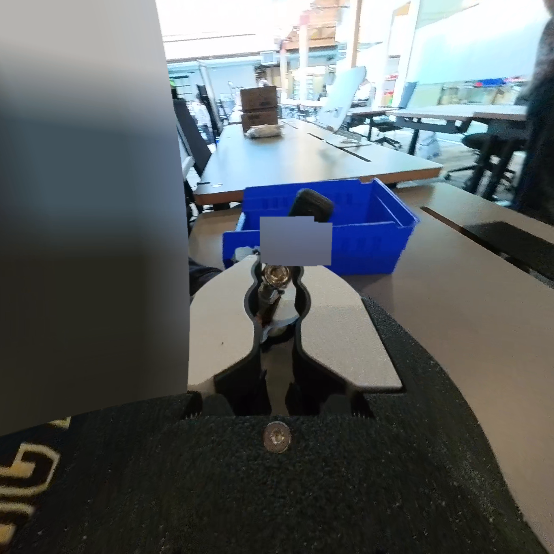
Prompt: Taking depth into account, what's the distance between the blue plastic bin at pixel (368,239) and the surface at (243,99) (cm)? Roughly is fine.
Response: 194 cm.

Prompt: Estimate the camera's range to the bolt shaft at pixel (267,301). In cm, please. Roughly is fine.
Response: 16 cm.

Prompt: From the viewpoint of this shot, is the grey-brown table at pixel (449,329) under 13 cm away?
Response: Nope.

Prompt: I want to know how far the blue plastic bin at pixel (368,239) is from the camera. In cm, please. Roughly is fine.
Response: 35 cm.

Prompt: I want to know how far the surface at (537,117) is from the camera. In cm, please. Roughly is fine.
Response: 75 cm.

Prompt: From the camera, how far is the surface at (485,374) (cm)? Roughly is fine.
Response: 25 cm.

